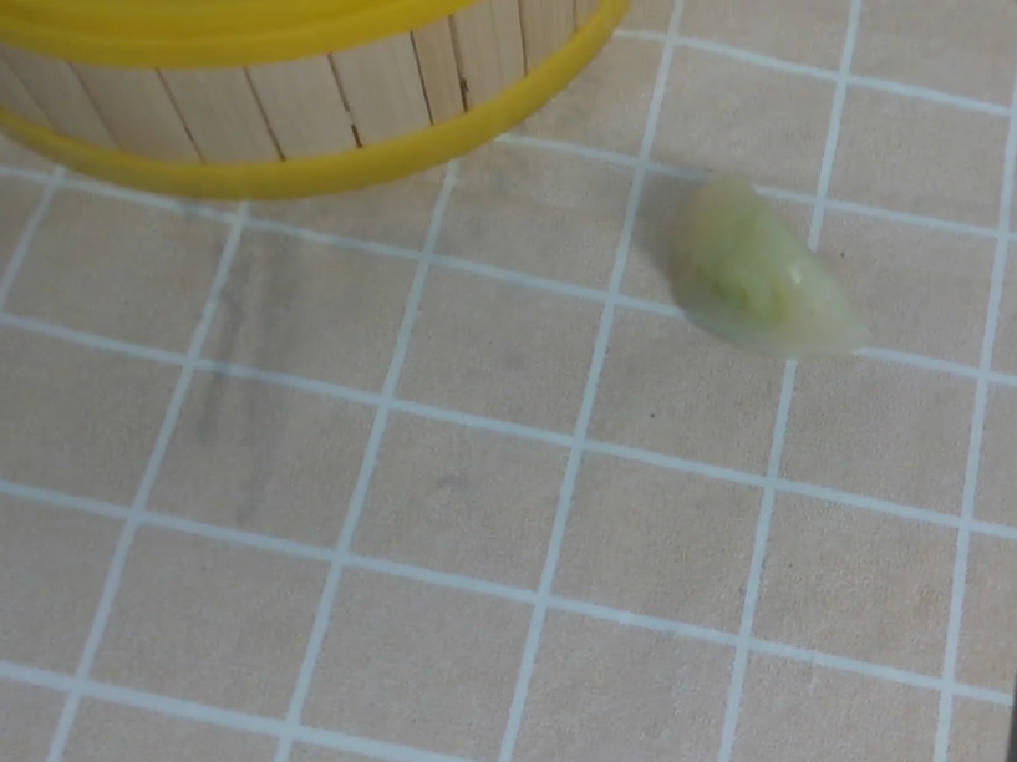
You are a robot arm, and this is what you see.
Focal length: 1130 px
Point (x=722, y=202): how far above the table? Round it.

2 cm

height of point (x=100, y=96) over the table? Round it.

4 cm

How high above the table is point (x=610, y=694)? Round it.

0 cm

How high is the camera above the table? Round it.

26 cm

